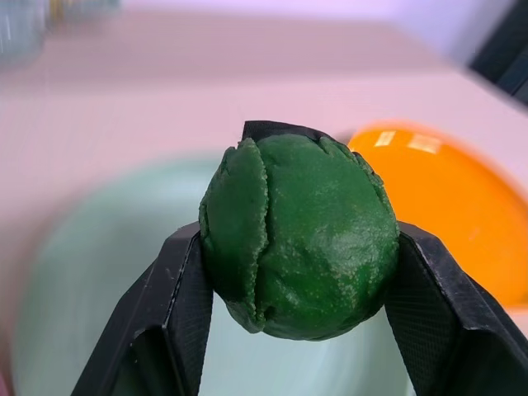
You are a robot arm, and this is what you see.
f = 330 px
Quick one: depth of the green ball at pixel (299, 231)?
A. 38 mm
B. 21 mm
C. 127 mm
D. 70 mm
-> D
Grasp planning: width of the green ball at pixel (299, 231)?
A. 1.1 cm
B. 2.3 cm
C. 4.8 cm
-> C
